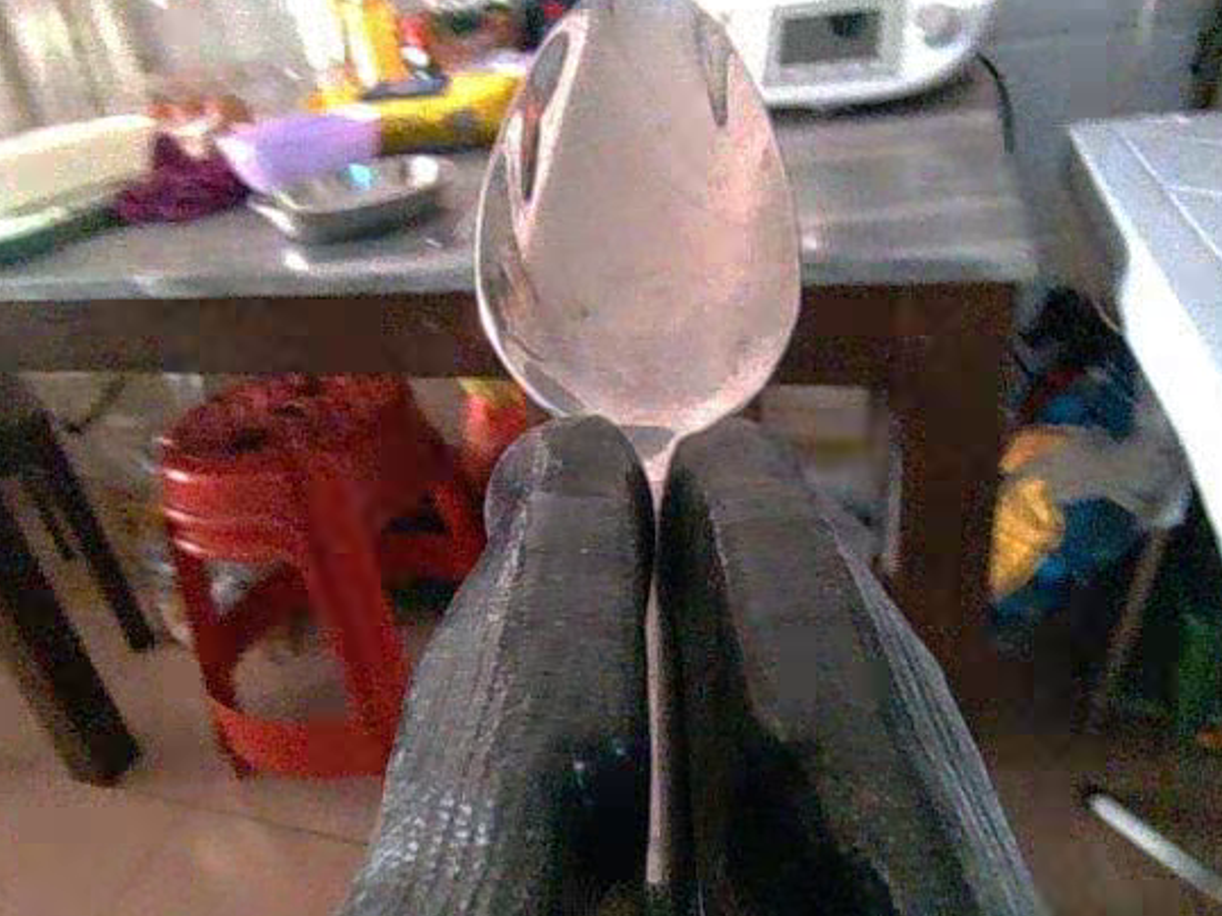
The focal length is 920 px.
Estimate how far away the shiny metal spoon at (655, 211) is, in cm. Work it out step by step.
Actual size ≈ 4.9 cm
Edge pixels: (512, 374), (759, 93)
Apparent size = √((759 - 512)² + (374 - 93)²) = 374 px
Depth = focal length · actual size / apparent size = 920 · 4.9 / 374 = 12.1 cm
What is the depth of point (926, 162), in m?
0.63
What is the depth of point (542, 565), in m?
0.07
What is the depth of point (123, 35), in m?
1.31
